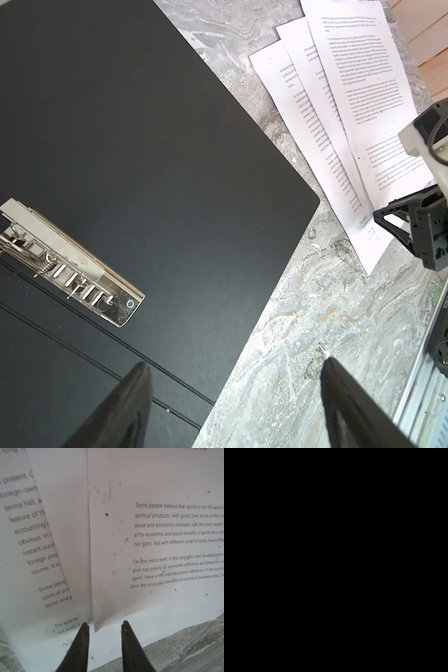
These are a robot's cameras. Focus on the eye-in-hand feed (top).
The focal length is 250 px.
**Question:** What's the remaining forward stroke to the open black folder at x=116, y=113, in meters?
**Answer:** 0.168

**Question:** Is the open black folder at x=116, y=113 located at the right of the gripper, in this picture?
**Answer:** no

